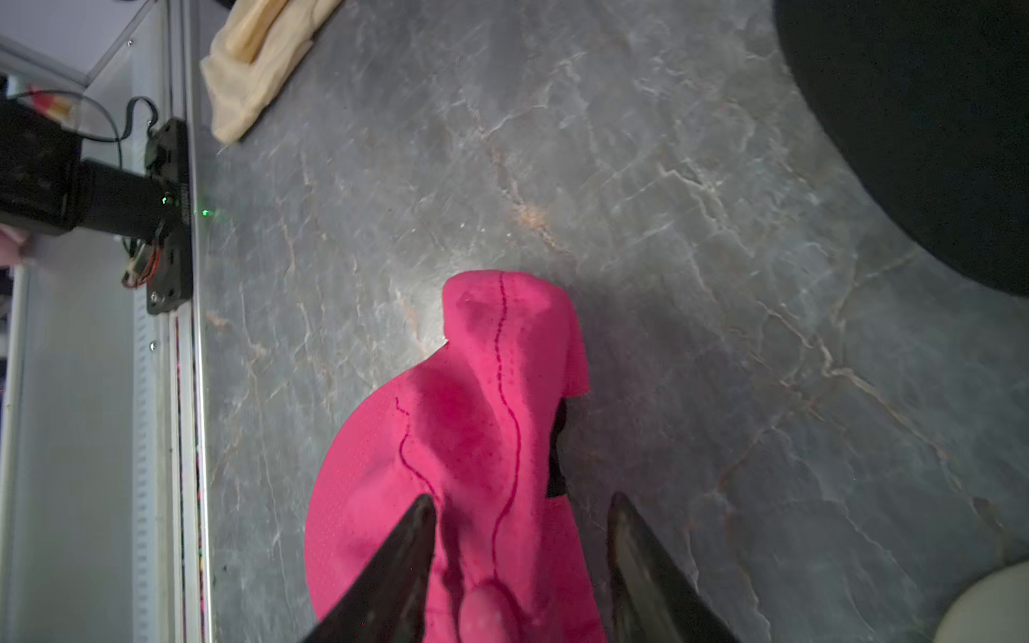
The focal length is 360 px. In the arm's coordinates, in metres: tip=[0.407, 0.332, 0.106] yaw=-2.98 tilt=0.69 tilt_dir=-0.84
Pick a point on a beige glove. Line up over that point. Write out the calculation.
Beige glove: at (244, 86)
Where the gripper would land: (519, 518)
Gap right in the image ≈ -0.328 m
Gap up in the image ≈ 0.272 m
Image right, in the arm's axes = (cos(yaw), sin(yaw)) = (cos(-2.98), sin(-2.98)) = (-0.987, -0.161)
Image up, in the arm's axes = (-sin(yaw), cos(yaw)) = (0.161, -0.987)
Move = gap right · image right + gap up · image up = -0.328 · (-0.987, -0.161) + 0.272 · (0.161, -0.987) = (0.368, -0.216) m
Goal = tip + move = (0.407, 0.332) + (0.368, -0.216) = (0.775, 0.116) m
Distance to move = √(0.368² + (-0.216)²) = 0.427 m
Already lined up (within 0.02 m)? 0.427 ≥ 0.02, so no
